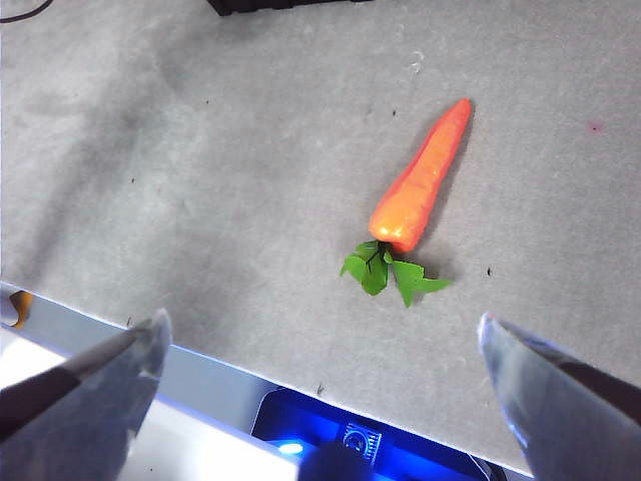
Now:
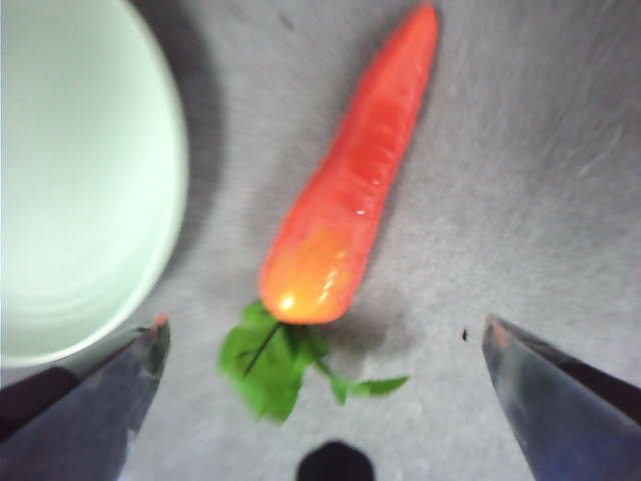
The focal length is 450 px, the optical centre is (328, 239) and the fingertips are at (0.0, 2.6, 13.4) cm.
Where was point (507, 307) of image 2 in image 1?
[515, 253]
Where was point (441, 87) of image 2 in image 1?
[474, 136]
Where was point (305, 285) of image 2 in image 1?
[393, 219]
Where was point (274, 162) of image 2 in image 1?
[382, 178]
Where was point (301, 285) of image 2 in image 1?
[391, 219]
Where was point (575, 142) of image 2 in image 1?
[549, 160]
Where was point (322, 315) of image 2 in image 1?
[401, 236]
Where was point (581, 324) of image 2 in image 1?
[562, 262]
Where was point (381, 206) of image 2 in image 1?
[437, 186]
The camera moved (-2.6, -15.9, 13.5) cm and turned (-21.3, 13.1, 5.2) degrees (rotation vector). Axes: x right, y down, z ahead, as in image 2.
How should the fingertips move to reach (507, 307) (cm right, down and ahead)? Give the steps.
Same point in image 1: (515, 253)
Lens distortion: small
With the camera's turn undone = (515, 253) rotated by (21.3, -13.1, -5.2) degrees = (403, 71)
Shift in y = 71 - 307 = -236 px
Pixels from centre = 71 - 239 = -168 px
Depth = (focal length × move down - pixels from centre × move ahead) / shift = (450 × (-15.9) - (-168) × 13.5) / (-236) = (-7155 - (-2268)) / (-236) = -4887 / (-236) = 20.7 cm
Right of the camera = (x - centre x) × depth / focal length = (507 - 328) × 20.7 / 450 = 8.2 cm
Down from the camera = (y - centre y) × depth / focal length = (307 - 239) × 20.7 / 450 = 3.1 cm
Offset = (right, down, depth) - fingertips = (8.2, 3.1, 20.7) - (0.0, 2.6, 13.4) = (8.2, 0.5, 7.3) cm
Between the fingers? no
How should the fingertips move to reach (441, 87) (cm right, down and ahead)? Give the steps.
Same point in image 1: (474, 136)
Lens distortion: small
With the camera's turn undone = (474, 136) rotated by (21.3, -13.1, -5.2) degrees = (362, -67)
Shift in y = -67 - 87 = -154 px
Pixels from centre = -67 - 239 = -306 px
Depth = (focal length × move down - pixels from centre × move ahead) / shift = (450 × (-15.9) - (-306) × 13.5) / (-154) = (-7155 - (-4131)) / (-154) = -3024 / (-154) = 19.6 cm
Right of the camera = (x - centre x) × depth / focal length = (441 - 328) × 19.6 / 450 = 4.9 cm
Down from the camera = (y - centre y) × depth / focal length = (87 - 239) × 19.6 / 450 = -6.6 cm
Offset = (right, down, depth) - fingertips = (4.9, -6.6, 19.6) - (0.0, 2.6, 13.4) = (4.9, -9.2, 6.2) cm
Between the fingers? no
